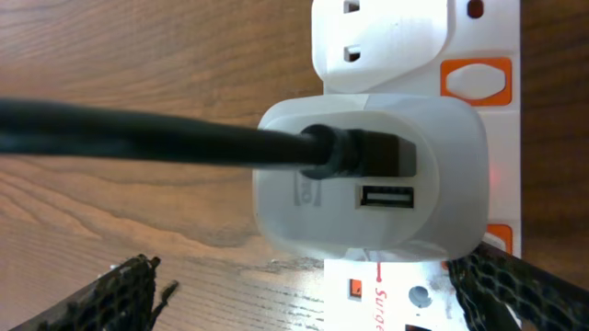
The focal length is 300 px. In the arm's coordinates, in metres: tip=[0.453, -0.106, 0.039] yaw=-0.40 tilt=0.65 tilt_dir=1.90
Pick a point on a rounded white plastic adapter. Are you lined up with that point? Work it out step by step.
Rounded white plastic adapter: pixel (317, 222)
Going straight down, the gripper lands at: (323, 253)
Offset right in the image ≈ 0.012 m, after correcting for the viewing angle (in raw pixels, the point is left of the landing spot)
Offset up in the image ≈ 0.018 m
Image right, in the arm's axes = (cos(yaw), sin(yaw)) = (cos(-0.40), sin(-0.40)) = (0.921, -0.389)
Image up, in the arm's axes = (-sin(yaw), cos(yaw)) = (0.389, 0.921)
Move = offset right · image right + offset up · image up = 0.012 · (0.921, -0.389) + 0.018 · (0.389, 0.921) = (0.018, 0.012) m
Goal = tip + move = (0.453, -0.106) + (0.018, 0.012) = (0.471, -0.094) m
Distance to move = √(0.018² + 0.012²) = 0.022 m
Lined up (within 0.02 m)? 0.022 ≥ 0.02, so no
